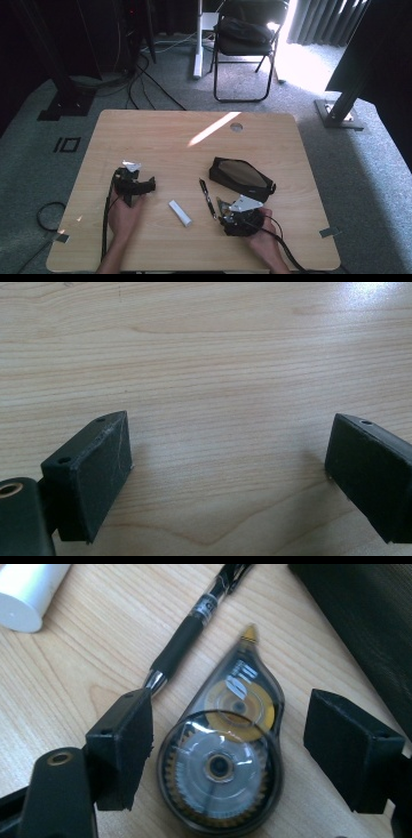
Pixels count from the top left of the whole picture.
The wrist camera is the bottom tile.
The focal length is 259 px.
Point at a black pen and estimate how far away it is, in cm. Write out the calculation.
Location: (190, 642)
Endpoints: (189, 612), (206, 624)
Size in pixels = √((206 - 189)² + (624 - 612)²) = 21 px
Real size ≈ 1.1 cm
Depth = focal length × real size / size in pixels = 259 × 1.1 / 21 = 13.6 cm
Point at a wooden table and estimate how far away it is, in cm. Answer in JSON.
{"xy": [24, 701], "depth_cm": 12.0}
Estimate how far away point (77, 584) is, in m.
0.157
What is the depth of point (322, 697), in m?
0.088
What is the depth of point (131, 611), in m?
0.150
